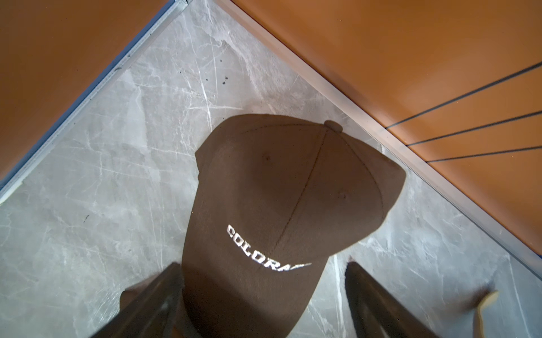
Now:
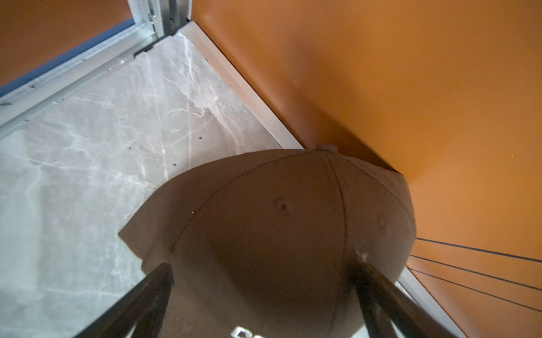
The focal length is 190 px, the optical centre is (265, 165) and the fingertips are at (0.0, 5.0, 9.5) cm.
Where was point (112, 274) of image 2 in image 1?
[180, 142]
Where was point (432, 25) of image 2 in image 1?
out of view
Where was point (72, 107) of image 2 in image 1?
[149, 53]
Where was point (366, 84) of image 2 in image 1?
out of view
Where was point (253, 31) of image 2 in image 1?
out of view
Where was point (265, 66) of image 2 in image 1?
out of view
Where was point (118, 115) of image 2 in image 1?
[172, 54]
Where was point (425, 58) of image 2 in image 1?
out of view
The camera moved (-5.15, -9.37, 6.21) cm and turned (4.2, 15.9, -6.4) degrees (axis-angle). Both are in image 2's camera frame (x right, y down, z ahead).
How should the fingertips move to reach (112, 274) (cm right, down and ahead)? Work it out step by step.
Same point in image 1: (180, 142)
Lens distortion: small
Without the rotation = (180, 142) rotated by (-4.2, -15.9, 6.4) degrees = (110, 139)
Disparity in y = 139 − 274 = -135 px
Pixels from centre = 139 − 165 = -26 px
Depth = (focal length × move down − pixels from centre × move ahead) / disparity = (190 × (-9.37) − (-26) × 6.21) / (-135) = (-1780.3 − (-161.46)) / (-135) = -1618.84 / (-135) = 12.0 cm
Right of the camera ≈ -9.7 cm
Down from the camera ≈ 6.5 cm
Offset = (right, down, depth) − fingertips = (-9.7, 6.5, 12.0) − (0.0, 5.0, 9.5) = (-9.7, 1.5, 2.5) cm
Between the fingers? no
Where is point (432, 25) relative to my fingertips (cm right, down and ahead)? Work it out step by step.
Same point in image 1: out of view, so can't triangulate
Depth ≈ 8.8 cm
Right of the camera ≈ 7.8 cm
Down from the camera ≈ -6.1 cm
Offset = (right, down, depth) − fingertips = (7.8, -6.1, 8.8) − (0.0, 5.0, 9.5) = (7.8, -11.1, -0.7) cm
Between the fingers? no
